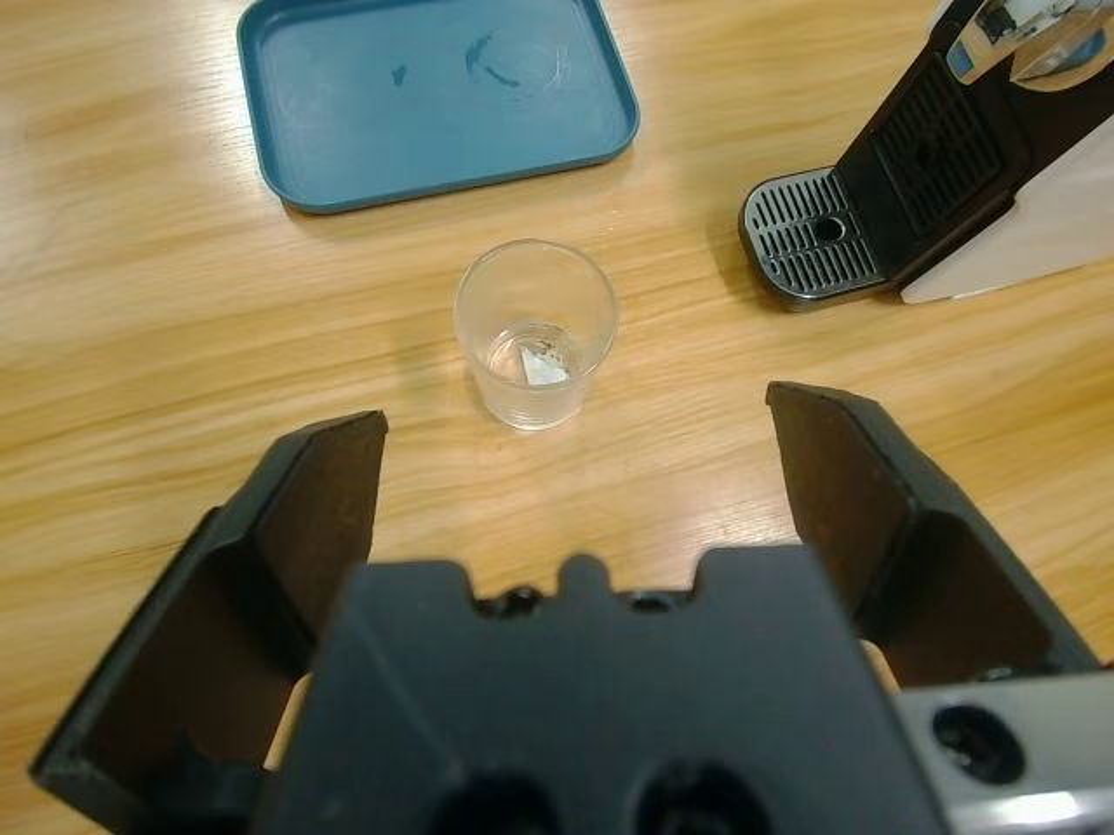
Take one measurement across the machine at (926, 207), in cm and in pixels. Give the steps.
True size ≈ 13.9 cm
Edge pixels: (926, 44), (926, 300)
Size in pixels = 300 - 44 = 256 px
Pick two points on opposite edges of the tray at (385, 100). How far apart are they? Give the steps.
True size ≈ 24.1 cm
Edge pixels: (252, 114), (615, 48)
Size in pixels = sqrt((615 - 252)^2 + (114 - 48)^2) = 369 px
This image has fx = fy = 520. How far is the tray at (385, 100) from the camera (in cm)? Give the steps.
Depth = focal length * true size / size in pixels = 520 * 24.1 / 369 = 34.0 cm
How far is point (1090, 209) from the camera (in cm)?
25.3
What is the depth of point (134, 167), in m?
0.309
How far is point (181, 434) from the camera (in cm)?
27.9
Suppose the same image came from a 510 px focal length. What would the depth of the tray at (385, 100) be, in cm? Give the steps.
Depth = focal length * true size / size in pixels = 510 * 24.1 / 369 = 33.3 cm
